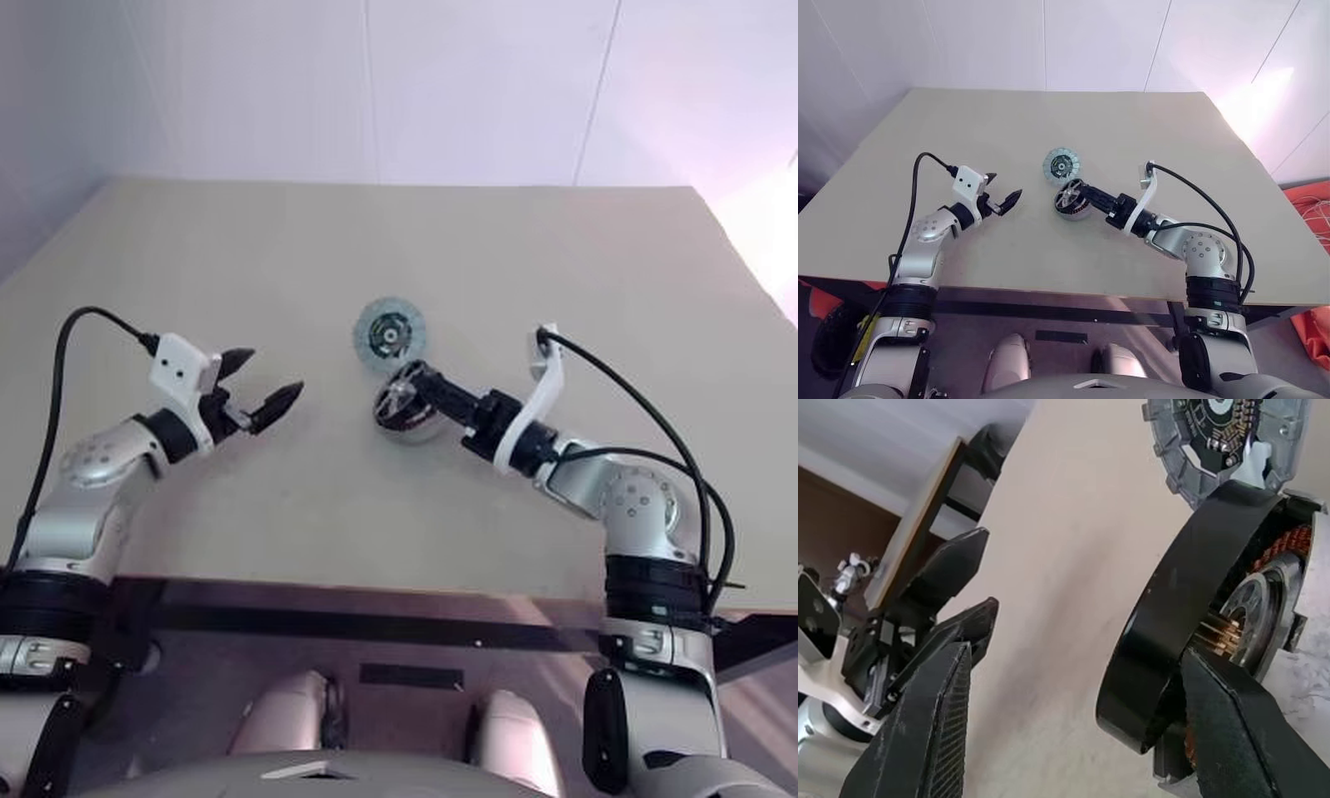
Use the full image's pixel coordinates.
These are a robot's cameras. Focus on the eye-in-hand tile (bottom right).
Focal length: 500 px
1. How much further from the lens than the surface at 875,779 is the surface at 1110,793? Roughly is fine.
14 cm
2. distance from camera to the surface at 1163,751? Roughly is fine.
13 cm
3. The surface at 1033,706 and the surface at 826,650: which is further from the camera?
the surface at 1033,706
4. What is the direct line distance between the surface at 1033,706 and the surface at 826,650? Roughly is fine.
12 cm
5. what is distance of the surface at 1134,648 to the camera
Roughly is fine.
11 cm
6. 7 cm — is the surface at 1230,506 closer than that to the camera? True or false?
false
